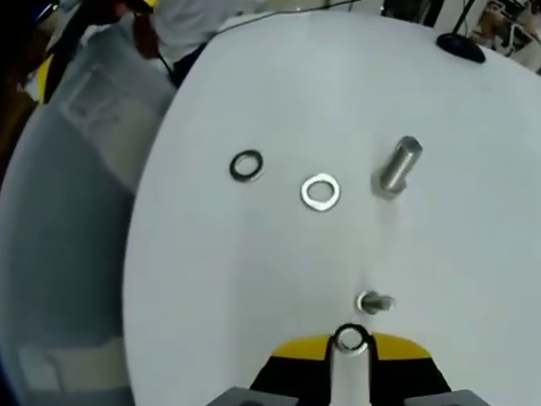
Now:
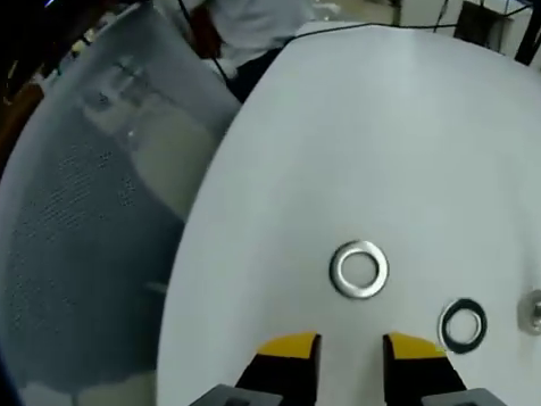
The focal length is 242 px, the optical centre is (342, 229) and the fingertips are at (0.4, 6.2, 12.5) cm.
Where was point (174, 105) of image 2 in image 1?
[132, 96]
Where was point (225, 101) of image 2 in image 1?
[167, 90]
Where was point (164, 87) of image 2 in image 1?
[123, 86]
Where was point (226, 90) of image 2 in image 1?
[168, 81]
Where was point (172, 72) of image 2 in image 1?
[128, 73]
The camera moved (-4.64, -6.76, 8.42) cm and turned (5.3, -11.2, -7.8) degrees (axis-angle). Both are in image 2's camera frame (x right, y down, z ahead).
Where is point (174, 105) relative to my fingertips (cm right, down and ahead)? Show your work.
Match in image 1: (132, 96)
Lens distortion: too large to triangulate
Depth ~ 15.7 cm
Right of the camera ~ -15.2 cm
Down from the camera ~ -11.2 cm
From the fingertips = (right, down, depth) - fingertips = (-15.2, -11.2, 15.7) - (0.4, 6.2, 12.5) = (-15.6, -17.4, 3.2) cm
Between the fingers? no
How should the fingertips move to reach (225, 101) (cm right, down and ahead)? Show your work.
Match in image 1: (167, 90)
Lens distortion: too large to triangulate
Depth ~ 20.2 cm
Right of the camera ~ -12.0 cm
Down from the camera ~ -13.1 cm
From the fingertips = (right, down, depth) - fingertips = (-12.0, -13.1, 20.2) - (0.4, 6.2, 12.5) = (-12.4, -19.3, 7.7) cm
Between the fingers? no
